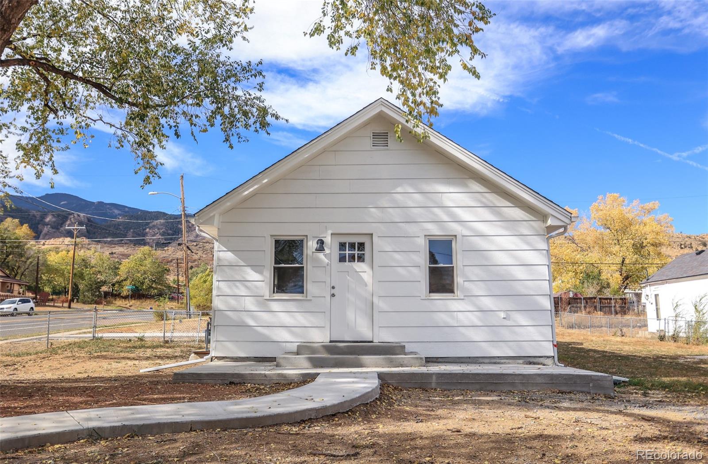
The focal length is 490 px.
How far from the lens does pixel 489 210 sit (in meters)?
9.99

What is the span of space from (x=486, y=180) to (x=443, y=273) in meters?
2.14

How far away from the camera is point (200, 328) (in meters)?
23.8

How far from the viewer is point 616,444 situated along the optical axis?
15.2 ft

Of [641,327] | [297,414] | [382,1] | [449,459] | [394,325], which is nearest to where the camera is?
[449,459]

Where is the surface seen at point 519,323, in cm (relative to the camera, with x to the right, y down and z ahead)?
(331, 184, 972)

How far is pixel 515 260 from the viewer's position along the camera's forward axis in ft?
32.4

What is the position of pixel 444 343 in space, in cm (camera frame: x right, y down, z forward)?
(181, 223, 970)

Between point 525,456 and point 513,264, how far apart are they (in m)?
6.00

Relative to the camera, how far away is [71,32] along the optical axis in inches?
427

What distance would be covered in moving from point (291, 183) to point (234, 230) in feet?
5.02

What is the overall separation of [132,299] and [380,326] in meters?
63.4

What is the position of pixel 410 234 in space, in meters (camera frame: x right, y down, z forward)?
(1.16, 0.06, 9.98)

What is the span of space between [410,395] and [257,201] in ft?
16.3

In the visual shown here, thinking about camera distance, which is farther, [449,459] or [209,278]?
[209,278]

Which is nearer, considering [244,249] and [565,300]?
[244,249]

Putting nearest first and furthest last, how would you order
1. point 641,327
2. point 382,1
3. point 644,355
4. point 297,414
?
point 297,414, point 382,1, point 644,355, point 641,327

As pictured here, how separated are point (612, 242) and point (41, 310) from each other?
53.3m

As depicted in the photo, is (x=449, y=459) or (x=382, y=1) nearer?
(x=449, y=459)

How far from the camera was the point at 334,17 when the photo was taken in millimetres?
8719

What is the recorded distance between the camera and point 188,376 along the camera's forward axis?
26.9ft

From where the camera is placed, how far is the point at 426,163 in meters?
10.2

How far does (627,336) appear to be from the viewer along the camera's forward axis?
72.8ft
